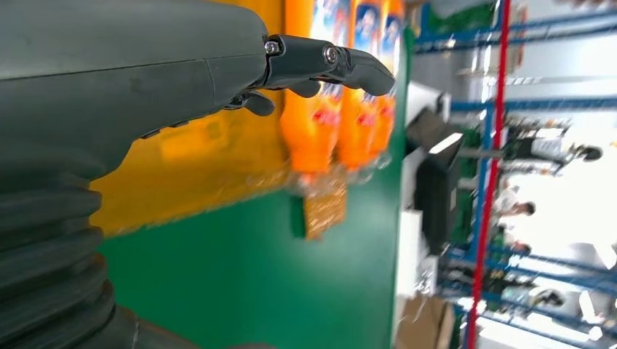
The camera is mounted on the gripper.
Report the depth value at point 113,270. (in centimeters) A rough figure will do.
26

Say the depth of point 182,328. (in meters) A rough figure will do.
0.32

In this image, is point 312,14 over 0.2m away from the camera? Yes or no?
yes

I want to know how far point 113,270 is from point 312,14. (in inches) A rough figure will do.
13

